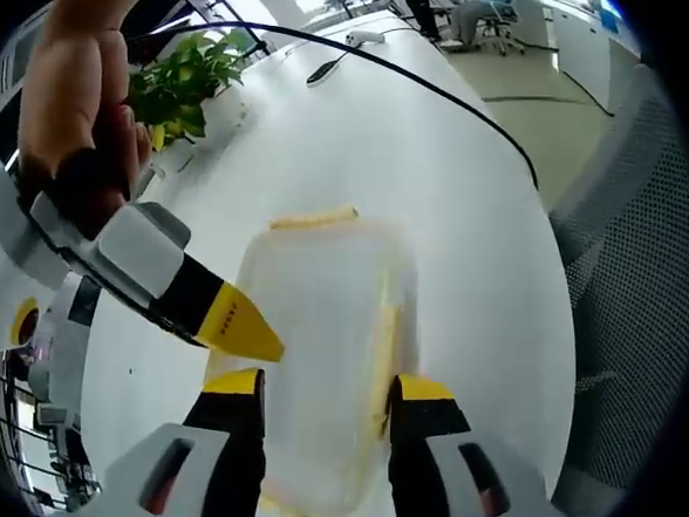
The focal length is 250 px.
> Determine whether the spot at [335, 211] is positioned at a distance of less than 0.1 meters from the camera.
No
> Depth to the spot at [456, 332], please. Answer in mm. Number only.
158
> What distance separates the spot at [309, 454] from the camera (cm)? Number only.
15.0
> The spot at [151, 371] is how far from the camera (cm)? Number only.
27.0
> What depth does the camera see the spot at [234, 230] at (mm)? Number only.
316
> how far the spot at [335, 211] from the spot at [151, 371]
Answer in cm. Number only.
36.6
